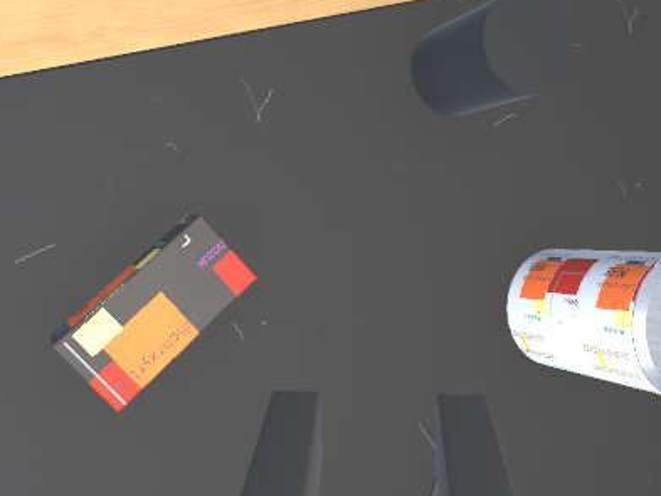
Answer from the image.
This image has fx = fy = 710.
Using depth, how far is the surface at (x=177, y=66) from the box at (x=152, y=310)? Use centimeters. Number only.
12.8
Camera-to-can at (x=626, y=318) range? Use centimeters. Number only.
35.4
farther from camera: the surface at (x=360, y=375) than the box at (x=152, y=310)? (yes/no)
yes
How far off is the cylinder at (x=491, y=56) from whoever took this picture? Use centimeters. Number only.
35.3
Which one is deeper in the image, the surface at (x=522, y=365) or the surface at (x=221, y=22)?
surface at (x=221, y=22)
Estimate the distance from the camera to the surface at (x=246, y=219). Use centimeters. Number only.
38.3
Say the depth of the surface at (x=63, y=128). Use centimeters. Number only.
34.6
